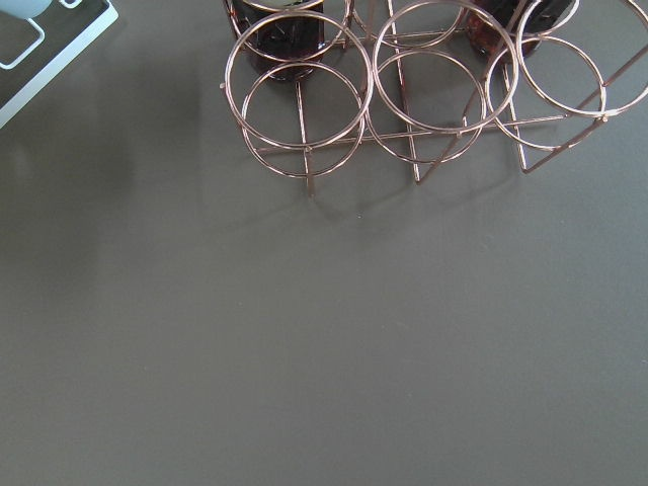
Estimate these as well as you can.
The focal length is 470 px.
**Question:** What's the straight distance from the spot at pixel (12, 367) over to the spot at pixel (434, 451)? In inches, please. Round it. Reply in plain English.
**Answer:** The direct distance between the spot at pixel (12, 367) and the spot at pixel (434, 451) works out to 13 inches.

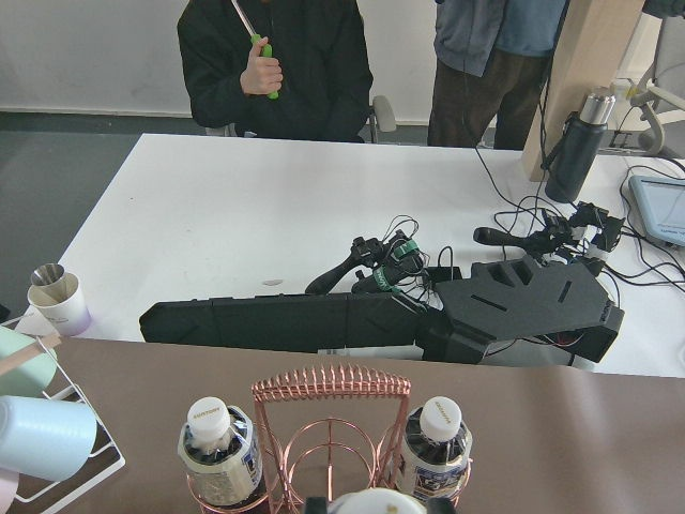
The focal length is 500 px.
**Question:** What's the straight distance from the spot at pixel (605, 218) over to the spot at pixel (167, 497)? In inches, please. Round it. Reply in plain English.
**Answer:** The direct distance between the spot at pixel (605, 218) and the spot at pixel (167, 497) works out to 32 inches.

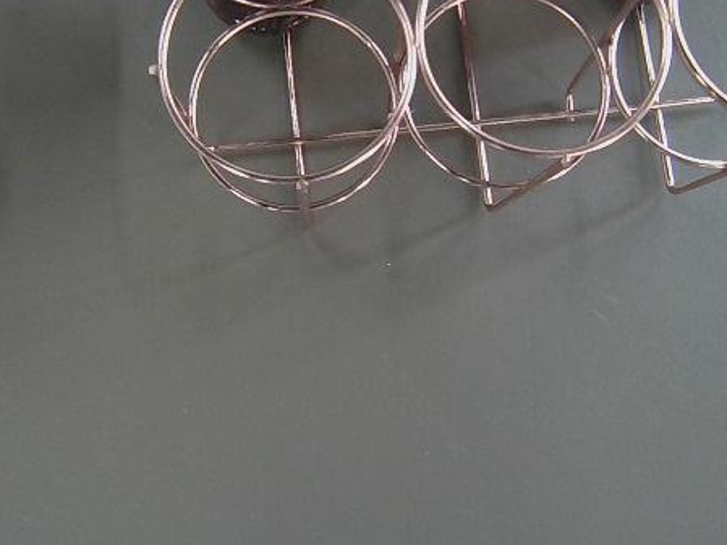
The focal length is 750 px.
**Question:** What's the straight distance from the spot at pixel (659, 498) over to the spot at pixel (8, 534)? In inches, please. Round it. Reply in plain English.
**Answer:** The direct distance between the spot at pixel (659, 498) and the spot at pixel (8, 534) works out to 12 inches.

